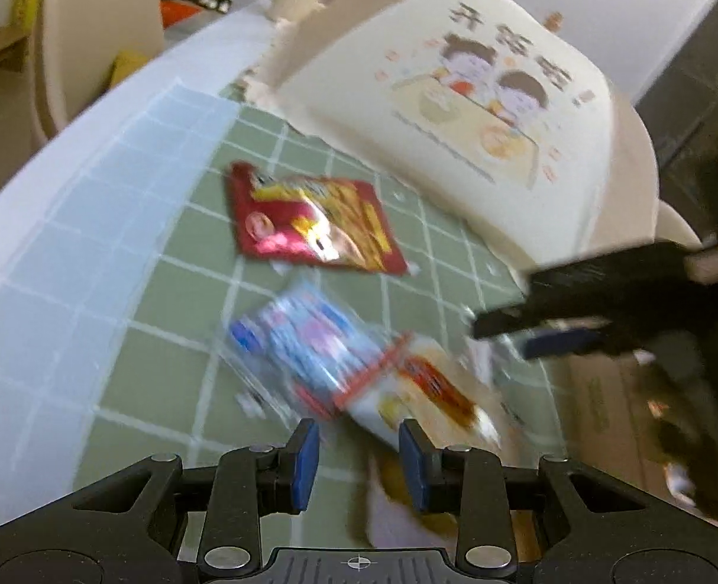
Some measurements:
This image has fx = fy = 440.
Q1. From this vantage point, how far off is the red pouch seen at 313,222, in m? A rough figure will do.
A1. I'd say 0.30 m.

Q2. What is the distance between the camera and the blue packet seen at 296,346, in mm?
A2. The blue packet seen at 296,346 sits about 219 mm away.

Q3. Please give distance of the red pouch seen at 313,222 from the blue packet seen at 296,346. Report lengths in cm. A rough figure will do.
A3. They're about 11 cm apart.

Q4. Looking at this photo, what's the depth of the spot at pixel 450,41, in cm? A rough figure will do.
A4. That's 41 cm.

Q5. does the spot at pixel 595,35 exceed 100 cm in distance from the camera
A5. yep

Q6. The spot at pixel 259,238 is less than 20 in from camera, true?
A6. yep

